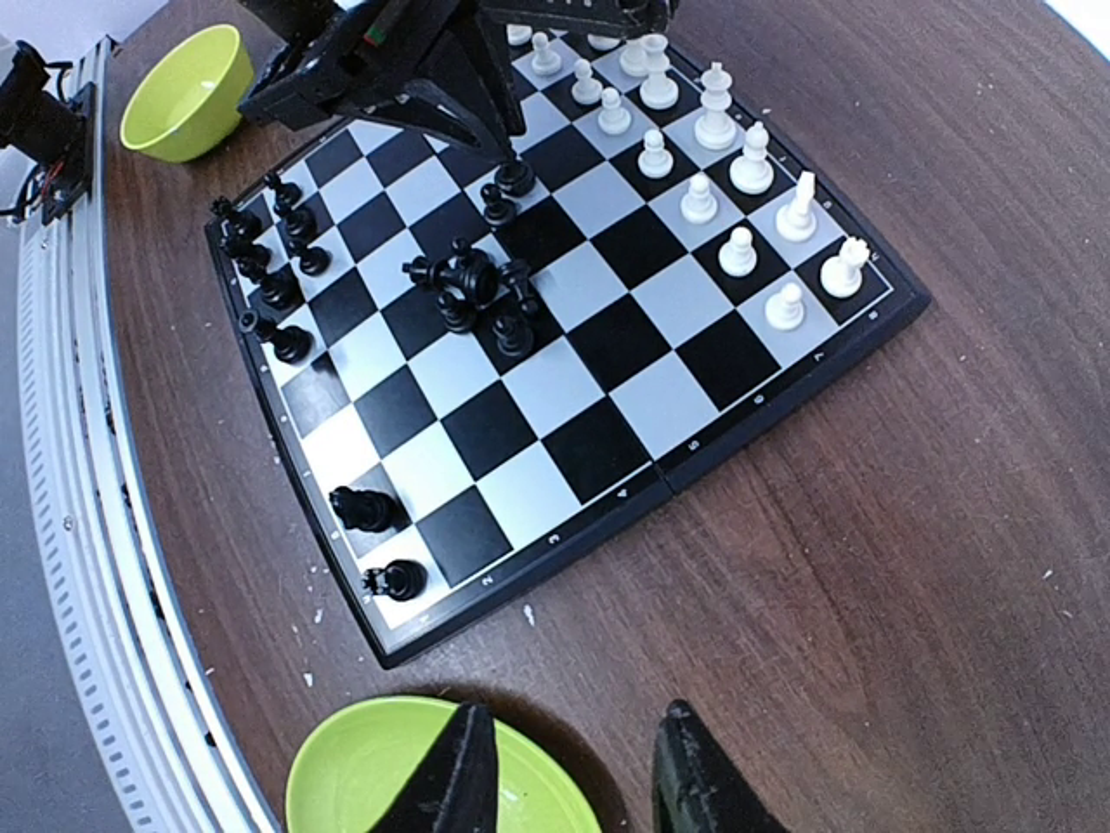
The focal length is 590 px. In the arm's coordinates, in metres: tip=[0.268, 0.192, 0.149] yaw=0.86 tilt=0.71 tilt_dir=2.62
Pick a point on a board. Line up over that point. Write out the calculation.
Board: pixel (514, 460)
Spot straight below the gripper: (628, 641)
Offset right in the image ≈ -0.042 m
Offset up in the image ≈ 0.073 m
Image right, in the arm's axes = (cos(yaw), sin(yaw)) = (cos(0.86), sin(0.86)) = (0.652, 0.758)
Image up, in the arm's axes = (-sin(yaw), cos(yaw)) = (-0.758, 0.652)
Move = offset right × image right + offset up × image up = -0.042 × (0.652, 0.758) + 0.073 × (-0.758, 0.652) = (-0.083, 0.016) m
New position = tip + move = (0.268, 0.192) + (-0.083, 0.016) = (0.185, 0.208) m
Length of the move = √((-0.083)² + 0.016²) = 0.085 m
Lined up already (within 0.02 m)? 0.085 ≥ 0.02, so no
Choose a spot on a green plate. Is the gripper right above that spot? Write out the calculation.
Green plate: pixel (359, 755)
Spot straight below the gripper: (628, 641)
Offset right in the image ≈ -0.119 m
Offset up in the image ≈ -0.058 m
Image right, in the arm's axes = (cos(yaw), sin(yaw)) = (cos(0.86), sin(0.86)) = (0.652, 0.758)
Image up, in the arm's axes = (-sin(yaw), cos(yaw)) = (-0.758, 0.652)
Move = offset right × image right + offset up × image up = -0.119 × (0.652, 0.758) + (-0.058) × (-0.758, 0.652) = (-0.034, -0.128) m
New position = tip + move = (0.268, 0.192) + (-0.034, -0.128) = (0.234, 0.064) m
Length of the move = √((-0.034)² + (-0.128)²) = 0.132 m
Lined up (within 0.02 m)? 0.132 ≥ 0.02, so no
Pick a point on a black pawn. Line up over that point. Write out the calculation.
Black pawn: pixel (290, 342)
Spot straight below the gripper: (628, 641)
Offset right in the image ≈ -0.150 m
Offset up in the image ≈ 0.132 m
Image right, in the arm's axes = (cos(yaw), sin(yaw)) = (cos(0.86), sin(0.86)) = (0.652, 0.758)
Image up, in the arm's axes = (-sin(yaw), cos(yaw)) = (-0.758, 0.652)
Move = offset right × image right + offset up × image up = -0.150 × (0.652, 0.758) + 0.132 × (-0.758, 0.652) = (-0.198, -0.028) m
New position = tip + move = (0.268, 0.192) + (-0.198, -0.028) = (0.070, 0.164) m
Length of the move = √((-0.198)² + (-0.028)²) = 0.200 m
Lined up already (within 0.02 m)? 0.200 ≥ 0.02, so no
